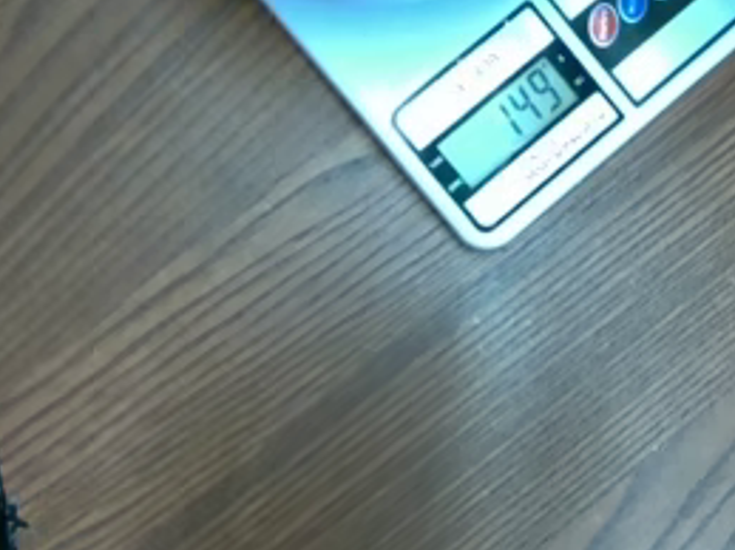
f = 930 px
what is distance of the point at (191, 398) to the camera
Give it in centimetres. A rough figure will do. Somewhere near 35 centimetres.
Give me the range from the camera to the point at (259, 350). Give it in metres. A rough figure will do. 0.35 metres from the camera.
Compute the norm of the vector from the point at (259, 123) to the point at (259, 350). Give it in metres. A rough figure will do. They're about 0.08 metres apart.
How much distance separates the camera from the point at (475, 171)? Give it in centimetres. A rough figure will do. Looks like 33 centimetres.
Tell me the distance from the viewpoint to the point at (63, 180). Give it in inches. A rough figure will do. That's 14 inches.
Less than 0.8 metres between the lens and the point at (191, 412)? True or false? True
